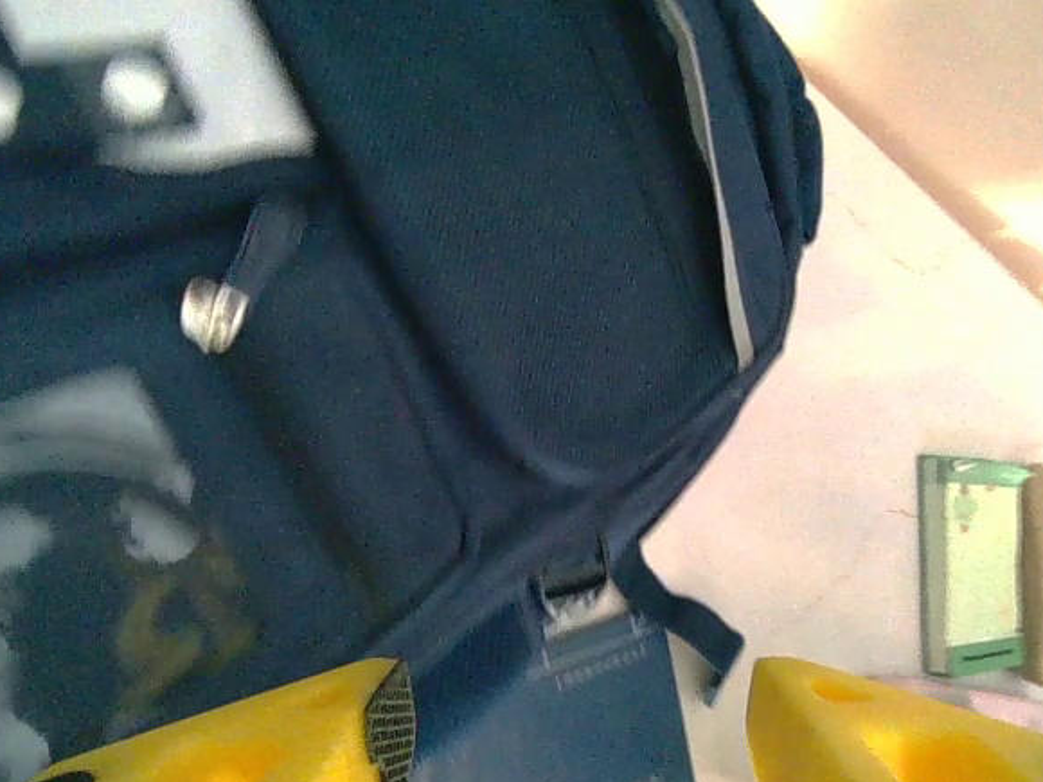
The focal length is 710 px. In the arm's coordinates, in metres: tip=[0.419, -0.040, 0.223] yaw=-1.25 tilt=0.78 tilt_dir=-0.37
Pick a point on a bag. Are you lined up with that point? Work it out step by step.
Bag: at (484, 319)
Spot straight below the gripper: (335, 602)
Gap right in the picture: about 0.044 m
Gap up in the picture: about 0.088 m
Picture right, in the arm's axes = (cos(yaw), sin(yaw)) = (cos(-1.25), sin(-1.25)) = (0.315, -0.949)
Picture up, in the arm's axes = (-sin(yaw), cos(yaw)) = (0.949, 0.315)
Move = gap right * picture right + gap up * picture up = 0.044 * (0.315, -0.949) + 0.088 * (0.949, 0.315) = (0.097, -0.014) m
New position = tip + move = (0.419, -0.040) + (0.097, -0.014) = (0.516, -0.054) m
Length of the move = sqrt(0.097^2 + (-0.014)^2) = 0.098 m
Lined up (within 0.02 m)? 0.098 >= 0.02, so no
